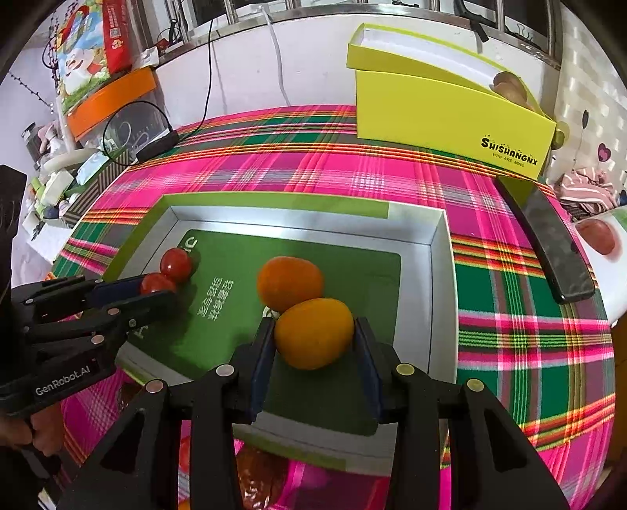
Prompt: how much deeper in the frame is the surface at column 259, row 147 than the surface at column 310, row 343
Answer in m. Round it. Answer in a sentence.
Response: That's about 0.20m.

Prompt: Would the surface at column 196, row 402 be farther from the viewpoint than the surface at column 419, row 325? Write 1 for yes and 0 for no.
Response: 0

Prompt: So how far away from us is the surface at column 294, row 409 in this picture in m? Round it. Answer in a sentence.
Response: The camera is 0.11m from the surface at column 294, row 409.

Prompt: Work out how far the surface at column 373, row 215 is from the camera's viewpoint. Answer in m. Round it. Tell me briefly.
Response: 0.16m from the camera.

